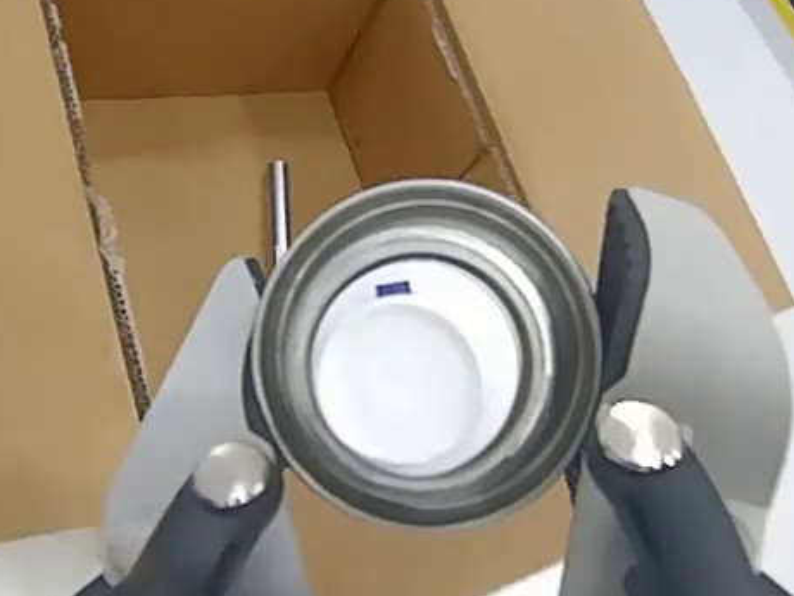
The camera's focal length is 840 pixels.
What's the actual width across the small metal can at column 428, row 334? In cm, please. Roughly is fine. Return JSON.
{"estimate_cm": 4}
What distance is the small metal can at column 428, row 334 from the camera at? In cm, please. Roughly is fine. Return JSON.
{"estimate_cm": 10}
